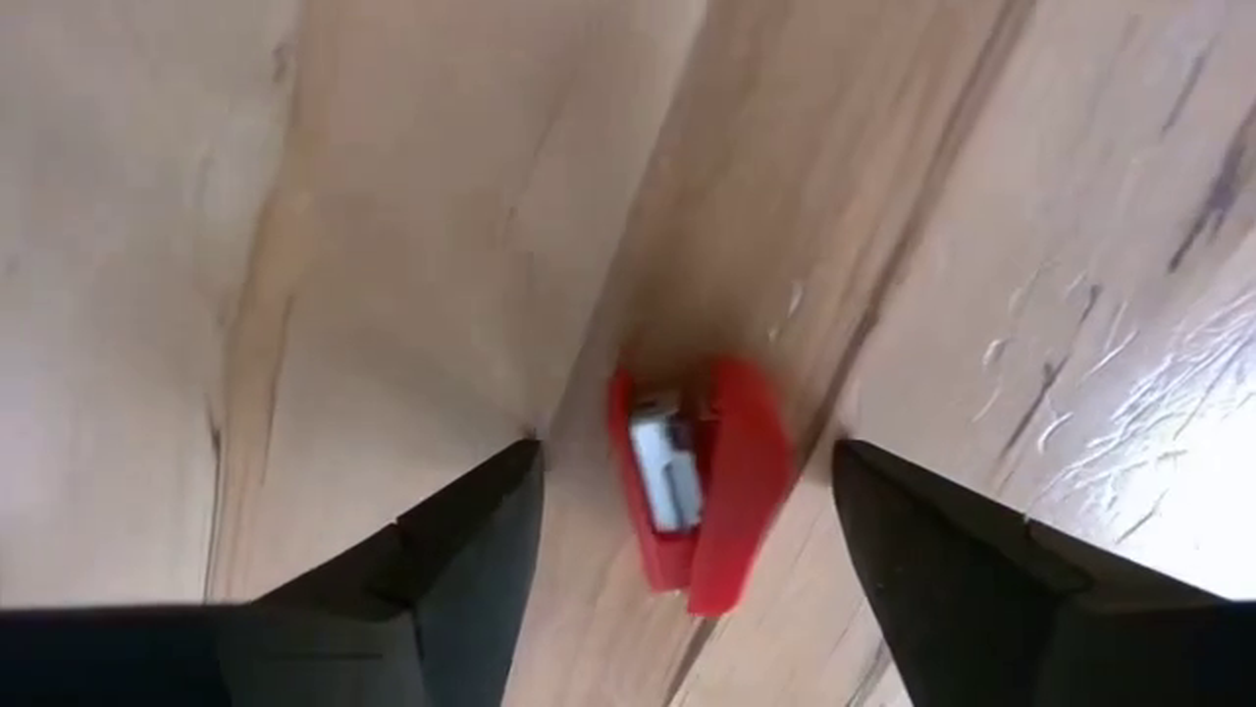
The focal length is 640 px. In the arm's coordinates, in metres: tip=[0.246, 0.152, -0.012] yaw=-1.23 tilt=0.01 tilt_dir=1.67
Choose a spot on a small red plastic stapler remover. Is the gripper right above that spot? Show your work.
Small red plastic stapler remover: pixel (703, 450)
Spot straight below the gripper: (699, 463)
Offset right in the picture ≈ 0.000 m
Offset up in the picture ≈ 0.005 m
Picture right, in the arm's axes = (cos(yaw), sin(yaw)) = (cos(-1.23), sin(-1.23)) = (0.334, -0.942)
Picture up, in the arm's axes = (-sin(yaw), cos(yaw)) = (0.942, 0.334)
Move = offset right × picture right + offset up × picture up = 0.000 × (0.334, -0.942) + 0.005 × (0.942, 0.334) = (0.005, 0.002) m
New position = tip + move = (0.246, 0.152) + (0.005, 0.002) = (0.251, 0.154) m
Distance to move = √(0.005² + 0.002²) = 0.005 m
Lined up (within 0.02 m)? 0.005 < 0.02, so yes
